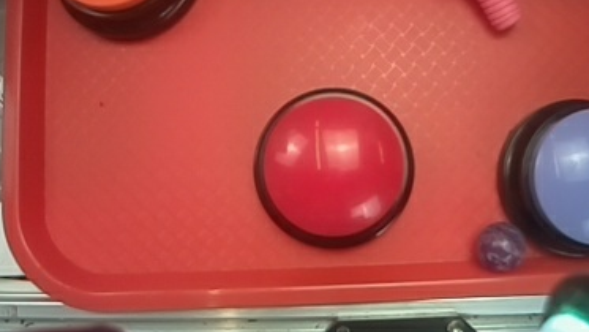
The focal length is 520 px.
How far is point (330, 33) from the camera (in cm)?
30.1
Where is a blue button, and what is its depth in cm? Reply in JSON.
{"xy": [588, 176], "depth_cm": 26.7}
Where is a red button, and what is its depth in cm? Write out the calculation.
Location: (333, 166)
Edges: (277, 224), (389, 112)
Size in the image = √((389 - 277)² + (224 - 112)²) = 158 px
Real size ≈ 8.4 cm
Distance from the camera = focal length · real size / size in the image = 520 · 8.4 / 158 = 27.6 cm
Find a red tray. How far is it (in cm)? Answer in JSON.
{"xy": [191, 149], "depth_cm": 29.6}
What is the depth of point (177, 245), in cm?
29.2
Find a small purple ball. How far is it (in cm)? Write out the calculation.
Location: (501, 247)
Edges: (502, 222), (502, 272)
Size in the image = 272 - 222 = 50 px
Real size ≈ 2.8 cm
Distance from the camera = focal length · real size / size in the image = 520 · 2.8 / 50 = 29.1 cm
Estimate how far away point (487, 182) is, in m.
0.30
